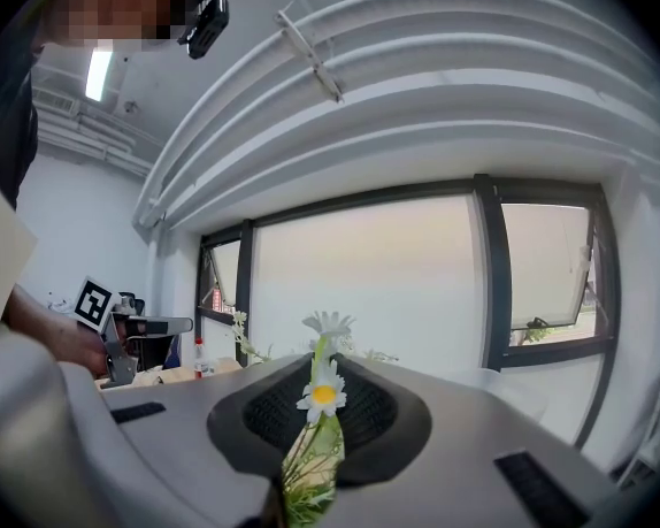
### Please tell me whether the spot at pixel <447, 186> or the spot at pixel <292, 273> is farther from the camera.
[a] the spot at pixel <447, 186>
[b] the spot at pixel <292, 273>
[b]

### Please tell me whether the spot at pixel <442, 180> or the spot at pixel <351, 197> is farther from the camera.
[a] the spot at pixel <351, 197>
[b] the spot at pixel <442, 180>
[a]

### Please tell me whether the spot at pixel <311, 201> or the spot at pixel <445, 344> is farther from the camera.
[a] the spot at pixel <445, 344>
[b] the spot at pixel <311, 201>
[b]

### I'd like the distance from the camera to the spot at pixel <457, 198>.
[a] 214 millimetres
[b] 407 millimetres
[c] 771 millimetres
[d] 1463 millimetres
[c]

